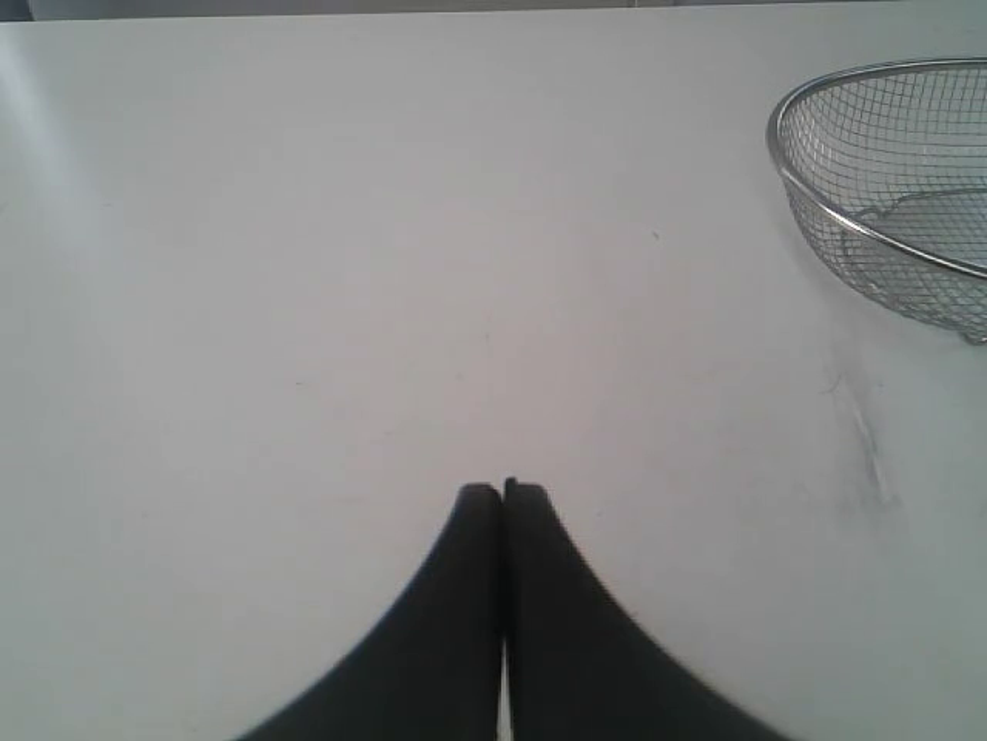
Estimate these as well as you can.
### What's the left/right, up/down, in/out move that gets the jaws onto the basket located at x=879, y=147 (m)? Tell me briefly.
Head 0.220 metres right, 0.019 metres up and 0.346 metres forward.

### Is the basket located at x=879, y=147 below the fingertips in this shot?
No.

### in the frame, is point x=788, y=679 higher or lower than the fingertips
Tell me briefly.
In the frame, point x=788, y=679 appears lower than the fingertips.

